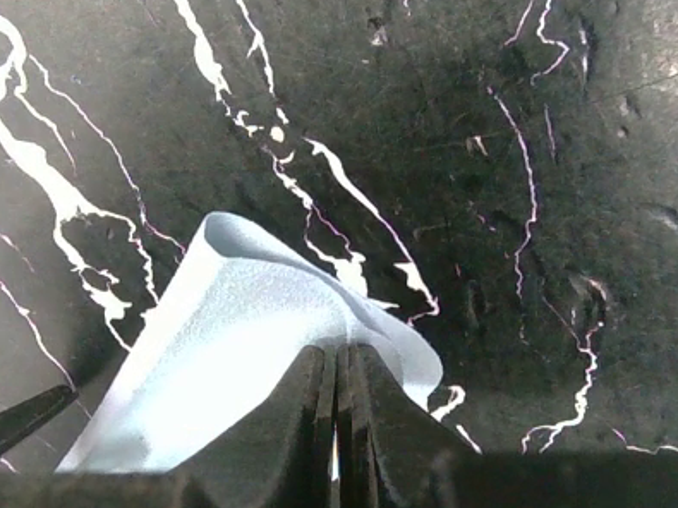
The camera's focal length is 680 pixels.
> The point at (466, 217) and the cloth located at (215, 340): which one is nearer to the camera?
The point at (466, 217).
> Depth estimate for the point at (651, 326), please.
5.0 inches.
> How far is the point at (332, 165) from me, looking through this camera?
5.1 inches.
> Estimate how far the cloth located at (215, 340) lies from the point at (466, 217) in the physical scene.
2.7 inches.
> What's the z-distance of the point at (287, 275) from the camera?
5.7 inches.
